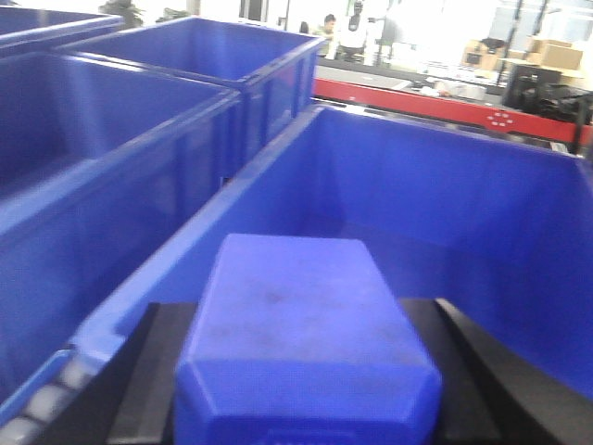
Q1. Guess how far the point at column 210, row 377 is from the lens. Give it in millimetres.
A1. 67 millimetres

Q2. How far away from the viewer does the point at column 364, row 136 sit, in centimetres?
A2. 63.1 centimetres

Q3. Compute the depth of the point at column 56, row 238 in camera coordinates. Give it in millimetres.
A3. 362 millimetres

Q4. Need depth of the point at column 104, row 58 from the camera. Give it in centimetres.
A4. 71.5 centimetres

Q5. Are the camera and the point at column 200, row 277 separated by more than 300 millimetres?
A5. Yes

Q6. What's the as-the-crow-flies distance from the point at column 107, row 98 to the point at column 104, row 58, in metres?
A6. 0.061 metres

